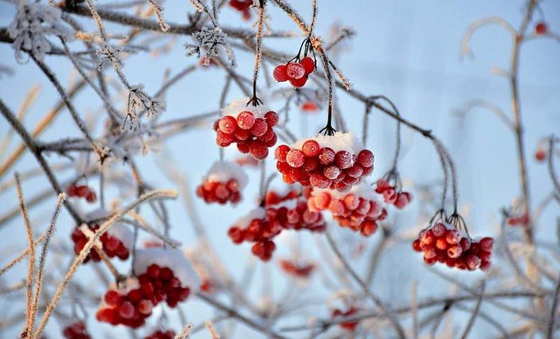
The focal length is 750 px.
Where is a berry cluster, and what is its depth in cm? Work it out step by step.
Pixel: (325, 161)
Edges: (276, 162), (372, 161)
Apparent size = √((372 - 276)² + (162 - 161)²) = 96 px
Real size ≈ 5.1 cm
Depth = focal length · real size / apparent size = 750 · 5.1 / 96 = 39.8 cm
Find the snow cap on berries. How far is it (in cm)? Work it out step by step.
Pixel: (335, 142)
Edges: (294, 143), (362, 145)
Apparent size = √((362 - 294)² + (145 - 143)²) = 68 px
Real size ≈ 3.7 cm
Depth = focal length · real size / apparent size = 750 · 3.7 / 68 = 40.8 cm
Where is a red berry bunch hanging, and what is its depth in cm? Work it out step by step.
Pixel: (148, 287)
Edges: (100, 321), (187, 261)
Apparent size = √((187 - 100)² + (321 - 261)²) = 106 px
Real size ≈ 7.0 cm
Depth = focal length · real size / apparent size = 750 · 7.0 / 106 = 49.5 cm
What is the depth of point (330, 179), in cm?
39.4
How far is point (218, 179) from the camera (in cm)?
56.3
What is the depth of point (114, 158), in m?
0.47
